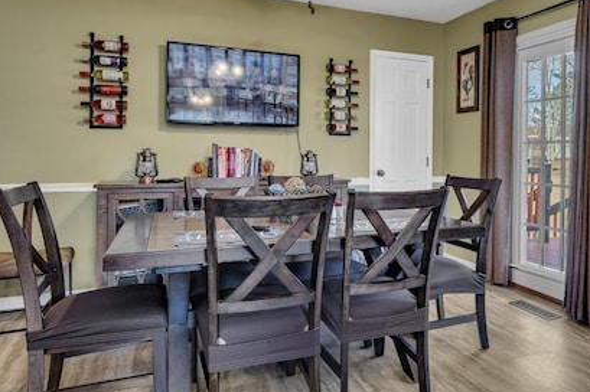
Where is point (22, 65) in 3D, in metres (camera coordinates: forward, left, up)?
(3.47, 2.12, 1.04)

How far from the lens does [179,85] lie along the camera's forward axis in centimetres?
373

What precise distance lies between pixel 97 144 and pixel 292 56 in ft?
6.13

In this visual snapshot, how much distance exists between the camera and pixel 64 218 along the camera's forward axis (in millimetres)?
3666

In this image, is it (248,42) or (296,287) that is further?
(248,42)

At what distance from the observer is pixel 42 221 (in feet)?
7.57

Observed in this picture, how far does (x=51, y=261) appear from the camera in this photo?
233 cm

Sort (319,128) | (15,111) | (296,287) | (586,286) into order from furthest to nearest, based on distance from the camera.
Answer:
1. (319,128)
2. (15,111)
3. (586,286)
4. (296,287)

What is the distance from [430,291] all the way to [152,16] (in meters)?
3.17

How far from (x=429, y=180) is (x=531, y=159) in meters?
1.22

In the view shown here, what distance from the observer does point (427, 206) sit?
1.87 m

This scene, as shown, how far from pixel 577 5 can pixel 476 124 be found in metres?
1.44

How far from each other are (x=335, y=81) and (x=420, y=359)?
2.90m

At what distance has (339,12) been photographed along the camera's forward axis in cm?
421

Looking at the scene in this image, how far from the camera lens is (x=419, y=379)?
214 centimetres

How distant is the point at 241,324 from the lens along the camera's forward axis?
1823mm

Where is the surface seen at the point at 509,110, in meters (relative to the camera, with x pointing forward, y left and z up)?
(3.73, -1.99, 0.80)

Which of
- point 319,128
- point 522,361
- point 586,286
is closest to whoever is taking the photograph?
point 522,361

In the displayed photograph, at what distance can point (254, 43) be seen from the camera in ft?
13.0

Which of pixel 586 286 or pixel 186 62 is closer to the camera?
pixel 586 286

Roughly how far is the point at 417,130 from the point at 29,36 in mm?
3683

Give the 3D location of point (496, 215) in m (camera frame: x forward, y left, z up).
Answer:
(3.85, -1.89, -0.17)

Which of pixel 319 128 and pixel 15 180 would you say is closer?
pixel 15 180
